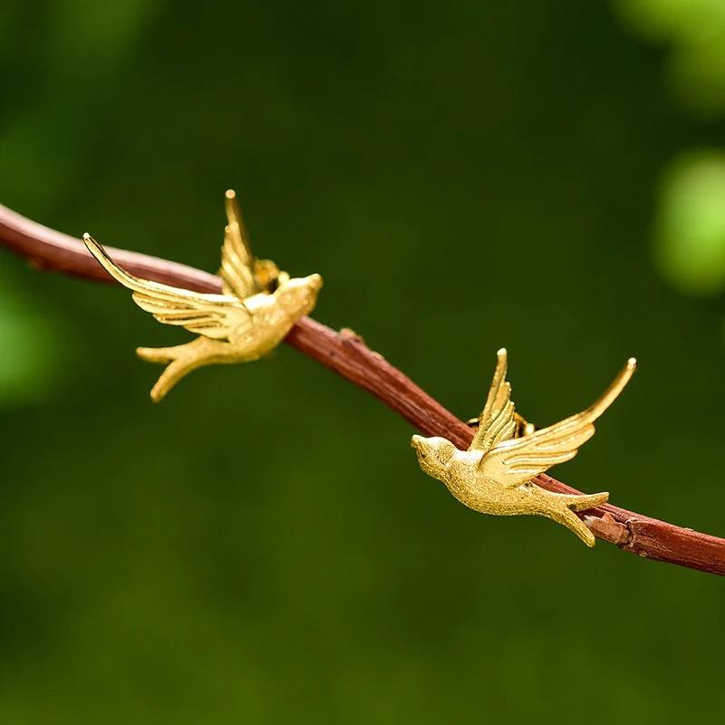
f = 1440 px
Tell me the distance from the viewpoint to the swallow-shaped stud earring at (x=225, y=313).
10.1 cm.
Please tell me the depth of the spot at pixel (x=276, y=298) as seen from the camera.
10.2 cm.
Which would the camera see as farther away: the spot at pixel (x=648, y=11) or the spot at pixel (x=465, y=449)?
The spot at pixel (x=648, y=11).
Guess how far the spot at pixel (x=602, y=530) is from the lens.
9.5 cm.
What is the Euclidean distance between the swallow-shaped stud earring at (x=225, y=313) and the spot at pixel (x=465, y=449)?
1.9 cm.
